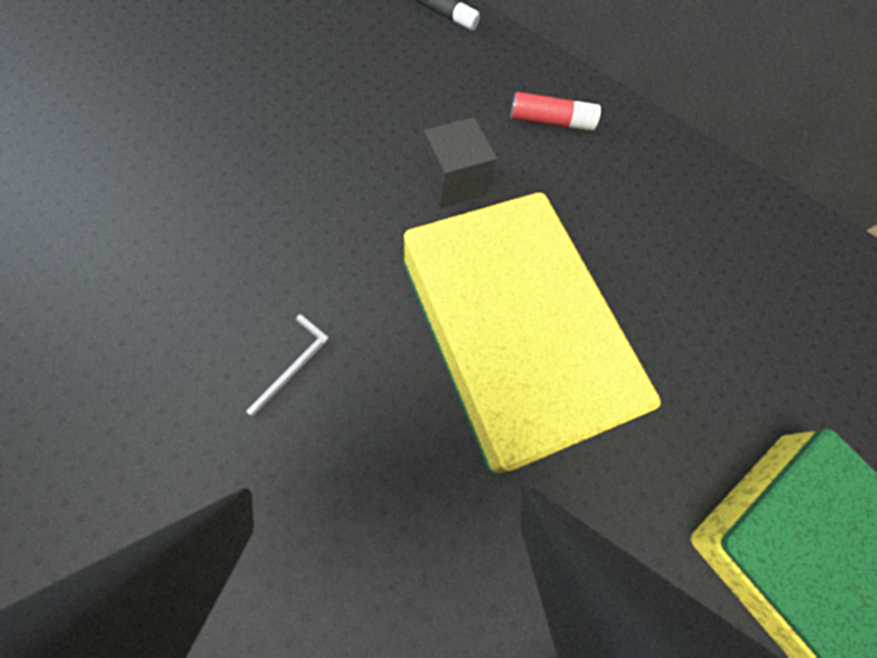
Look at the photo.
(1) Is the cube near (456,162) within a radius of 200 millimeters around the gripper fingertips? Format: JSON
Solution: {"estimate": true}
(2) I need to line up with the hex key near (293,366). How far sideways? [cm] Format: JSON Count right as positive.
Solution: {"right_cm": -5.1}
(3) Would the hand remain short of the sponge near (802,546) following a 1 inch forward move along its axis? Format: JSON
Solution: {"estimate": true}
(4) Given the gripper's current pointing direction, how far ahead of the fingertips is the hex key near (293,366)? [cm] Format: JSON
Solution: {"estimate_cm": 9.6}
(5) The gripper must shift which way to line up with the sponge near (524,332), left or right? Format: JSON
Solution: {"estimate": "right"}
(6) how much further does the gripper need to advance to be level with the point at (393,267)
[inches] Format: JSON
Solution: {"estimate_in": 5.0}
